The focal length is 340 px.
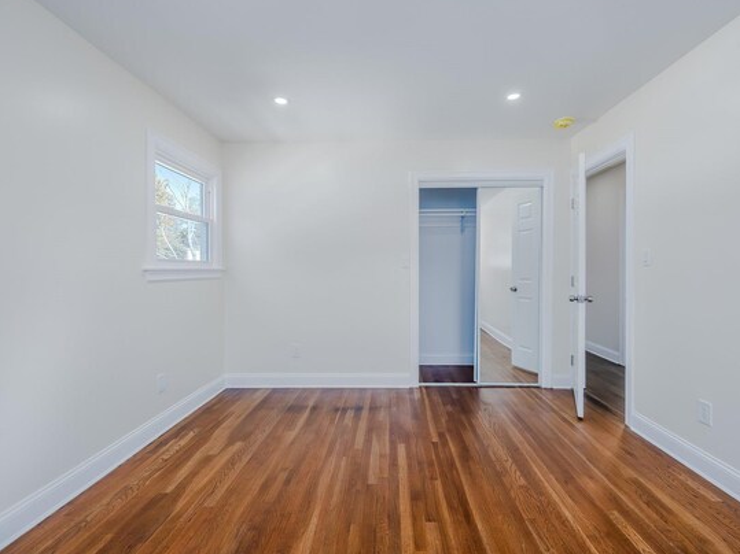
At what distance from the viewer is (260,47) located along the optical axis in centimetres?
195

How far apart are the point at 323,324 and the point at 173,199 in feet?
5.43

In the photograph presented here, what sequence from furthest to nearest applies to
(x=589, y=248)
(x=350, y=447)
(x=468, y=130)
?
1. (x=589, y=248)
2. (x=468, y=130)
3. (x=350, y=447)

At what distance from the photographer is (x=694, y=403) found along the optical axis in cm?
183

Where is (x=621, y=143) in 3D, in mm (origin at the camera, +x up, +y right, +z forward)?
(1022, 1927, 2416)

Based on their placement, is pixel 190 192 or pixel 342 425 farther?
pixel 190 192

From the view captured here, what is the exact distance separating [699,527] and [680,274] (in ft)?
4.37

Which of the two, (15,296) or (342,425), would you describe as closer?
(15,296)

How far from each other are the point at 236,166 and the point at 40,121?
1.73 m

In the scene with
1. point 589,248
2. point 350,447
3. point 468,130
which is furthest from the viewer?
point 589,248

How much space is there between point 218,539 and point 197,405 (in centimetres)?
167

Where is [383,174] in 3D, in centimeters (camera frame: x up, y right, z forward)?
(100, 15, 328)

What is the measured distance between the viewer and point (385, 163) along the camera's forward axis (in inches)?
129

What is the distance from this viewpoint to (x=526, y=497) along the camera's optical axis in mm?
1645

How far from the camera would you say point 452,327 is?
4.17 metres

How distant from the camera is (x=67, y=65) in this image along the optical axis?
187cm

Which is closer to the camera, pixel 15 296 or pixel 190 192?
pixel 15 296

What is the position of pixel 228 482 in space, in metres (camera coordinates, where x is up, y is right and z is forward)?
(-1.12, -0.76, 1.90)

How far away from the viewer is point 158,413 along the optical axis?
8.23 ft

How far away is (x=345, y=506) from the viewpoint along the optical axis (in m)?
1.65

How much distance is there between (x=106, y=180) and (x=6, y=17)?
763mm

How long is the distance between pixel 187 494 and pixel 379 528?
3.41ft

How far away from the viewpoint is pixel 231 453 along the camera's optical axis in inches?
86.8
